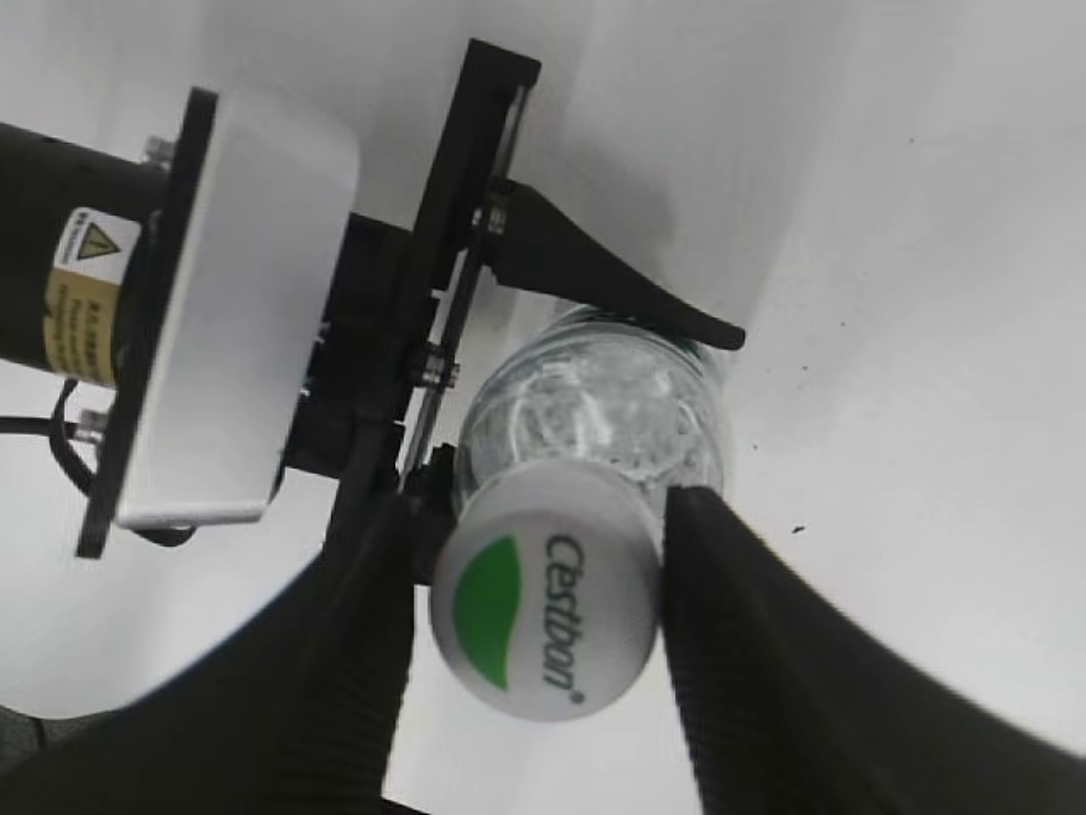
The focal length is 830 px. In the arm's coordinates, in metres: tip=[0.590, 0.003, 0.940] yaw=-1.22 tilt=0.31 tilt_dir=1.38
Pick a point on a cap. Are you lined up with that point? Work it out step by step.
Cap: at (543, 615)
Going straight down, the gripper lands at: (539, 551)
Gap right in the picture ~ 0.005 m
Gap up in the picture ~ -0.002 m
Picture right, in the arm's axes = (cos(yaw), sin(yaw)) = (cos(-1.22), sin(-1.22)) = (0.344, -0.939)
Picture up, in the arm's axes = (-sin(yaw), cos(yaw)) = (0.939, 0.344)
Move = gap right * picture right + gap up * picture up = 0.005 * (0.344, -0.939) + (-0.002) * (0.939, 0.344) = (0.000, -0.005) m
New position = tip + move = (0.590, 0.003) + (0.000, -0.005) = (0.590, -0.002) m
Distance to move = sqrt(0.000**2 + (-0.005)**2) = 0.005 m
Lined up (within 0.02 m)? 0.005 < 0.02, so yes
